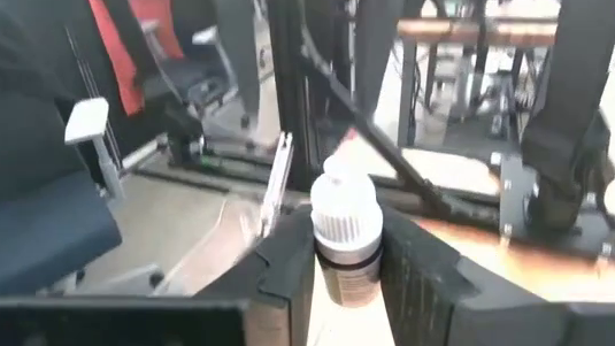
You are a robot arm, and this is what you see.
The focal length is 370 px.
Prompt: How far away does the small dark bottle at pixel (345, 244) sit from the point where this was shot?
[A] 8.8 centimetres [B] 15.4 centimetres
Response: [A] 8.8 centimetres

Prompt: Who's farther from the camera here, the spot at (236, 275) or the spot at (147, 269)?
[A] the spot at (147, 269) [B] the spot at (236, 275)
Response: [A] the spot at (147, 269)

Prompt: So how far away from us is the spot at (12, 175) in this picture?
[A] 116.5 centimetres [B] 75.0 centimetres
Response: [A] 116.5 centimetres

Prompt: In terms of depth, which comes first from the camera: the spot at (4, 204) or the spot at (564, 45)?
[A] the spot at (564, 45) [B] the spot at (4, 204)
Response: [A] the spot at (564, 45)

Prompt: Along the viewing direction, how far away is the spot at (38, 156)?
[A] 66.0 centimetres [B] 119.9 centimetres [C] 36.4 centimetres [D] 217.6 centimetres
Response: [B] 119.9 centimetres

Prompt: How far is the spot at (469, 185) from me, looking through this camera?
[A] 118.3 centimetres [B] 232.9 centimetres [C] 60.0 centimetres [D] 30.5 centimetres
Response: [C] 60.0 centimetres

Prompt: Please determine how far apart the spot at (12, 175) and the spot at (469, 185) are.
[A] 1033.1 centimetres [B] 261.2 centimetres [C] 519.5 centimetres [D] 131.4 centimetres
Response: [D] 131.4 centimetres

